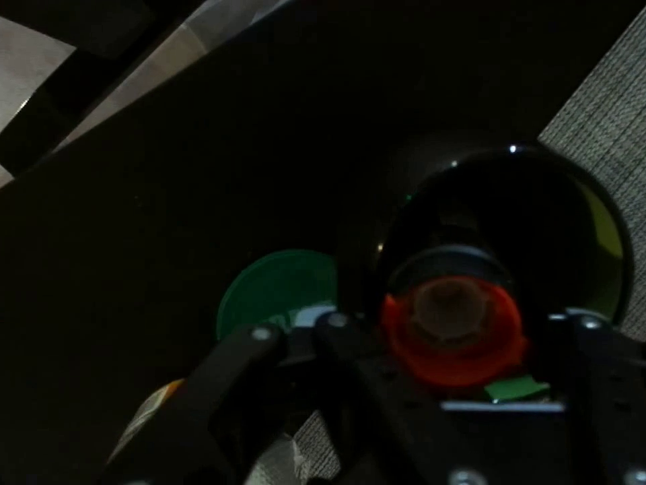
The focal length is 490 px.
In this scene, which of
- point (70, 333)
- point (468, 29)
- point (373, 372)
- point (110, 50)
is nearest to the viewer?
point (373, 372)

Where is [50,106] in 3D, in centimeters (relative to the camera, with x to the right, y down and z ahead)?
(-46.1, -23.0, 85.8)

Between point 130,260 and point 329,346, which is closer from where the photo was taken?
point 329,346

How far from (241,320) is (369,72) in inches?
5.94

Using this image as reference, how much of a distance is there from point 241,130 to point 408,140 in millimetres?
88

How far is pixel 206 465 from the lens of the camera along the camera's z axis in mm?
82

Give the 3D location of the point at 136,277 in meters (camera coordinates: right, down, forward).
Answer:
(-0.101, 0.019, 0.272)

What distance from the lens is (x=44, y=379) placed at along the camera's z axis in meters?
0.282

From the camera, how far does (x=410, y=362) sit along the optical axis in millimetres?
139

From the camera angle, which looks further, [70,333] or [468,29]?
[70,333]

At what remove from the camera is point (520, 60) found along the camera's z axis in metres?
0.260

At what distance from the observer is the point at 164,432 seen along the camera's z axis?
0.087m

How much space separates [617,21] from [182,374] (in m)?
0.308

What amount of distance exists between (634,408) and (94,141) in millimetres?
252

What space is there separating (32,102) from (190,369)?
0.762 meters

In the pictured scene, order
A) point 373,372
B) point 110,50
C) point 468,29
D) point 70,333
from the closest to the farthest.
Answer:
point 373,372
point 468,29
point 70,333
point 110,50

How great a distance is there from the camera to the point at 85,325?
0.276m

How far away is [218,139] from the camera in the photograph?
0.845 feet

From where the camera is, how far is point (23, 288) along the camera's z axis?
269 mm

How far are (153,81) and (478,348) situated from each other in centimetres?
95.3

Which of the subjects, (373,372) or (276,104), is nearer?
(373,372)

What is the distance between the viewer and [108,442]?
0.293 meters

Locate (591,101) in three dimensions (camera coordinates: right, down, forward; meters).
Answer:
(0.148, -0.078, 0.268)
